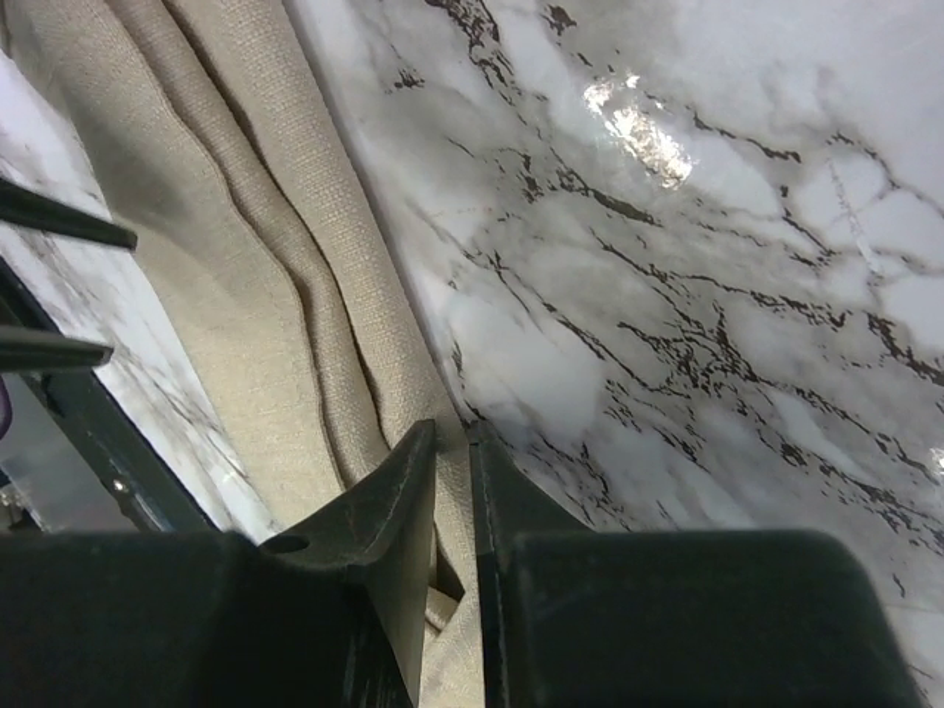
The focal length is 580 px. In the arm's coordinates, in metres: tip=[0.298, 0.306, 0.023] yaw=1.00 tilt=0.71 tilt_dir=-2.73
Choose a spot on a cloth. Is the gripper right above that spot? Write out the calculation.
Cloth: pixel (192, 96)
Where the gripper would land: (460, 427)
Gap right in the picture ≈ -0.063 m
Gap up in the picture ≈ 0.078 m
Picture right, in the arm's axes = (cos(yaw), sin(yaw)) = (cos(1.00), sin(1.00)) = (0.540, 0.841)
Picture up, in the arm's axes = (-sin(yaw), cos(yaw)) = (-0.841, 0.540)
Move = gap right × picture right + gap up × picture up = -0.063 × (0.540, 0.841) + 0.078 × (-0.841, 0.540) = (-0.100, -0.011) m
Goal = tip + move = (0.298, 0.306) + (-0.100, -0.011) = (0.198, 0.295) m
Length of the move = √((-0.100)² + (-0.011)²) = 0.101 m
Lined up (within 0.02 m)? 0.101 ≥ 0.02, so no
